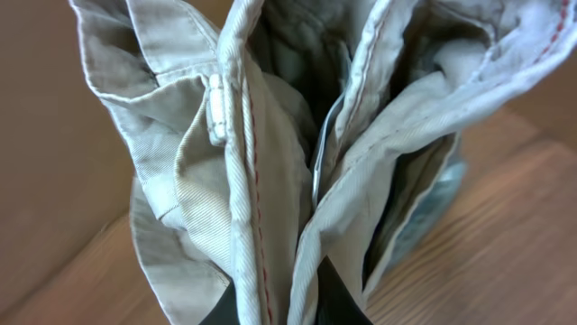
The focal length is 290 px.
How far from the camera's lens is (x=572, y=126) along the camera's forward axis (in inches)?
16.33

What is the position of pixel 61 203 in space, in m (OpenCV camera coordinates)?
(-0.355, 0.067, 0.459)

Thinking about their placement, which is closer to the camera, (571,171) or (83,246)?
(571,171)

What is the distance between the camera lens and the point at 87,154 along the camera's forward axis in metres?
0.432

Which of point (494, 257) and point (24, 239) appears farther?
point (24, 239)

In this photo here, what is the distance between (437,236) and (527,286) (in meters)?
0.121

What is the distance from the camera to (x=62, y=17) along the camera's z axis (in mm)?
300

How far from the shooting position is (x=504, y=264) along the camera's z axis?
0.398 meters

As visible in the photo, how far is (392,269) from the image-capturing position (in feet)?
1.389

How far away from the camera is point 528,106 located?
443 millimetres

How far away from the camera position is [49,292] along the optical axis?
0.535m

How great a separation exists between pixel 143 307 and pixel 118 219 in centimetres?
16.9

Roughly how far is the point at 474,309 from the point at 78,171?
60.0 centimetres

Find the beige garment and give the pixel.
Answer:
[261,162]

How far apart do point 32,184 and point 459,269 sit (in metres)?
0.608

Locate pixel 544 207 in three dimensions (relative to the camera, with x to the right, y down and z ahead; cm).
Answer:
(36.6, 6.5, 41.0)

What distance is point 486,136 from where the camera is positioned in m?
0.457
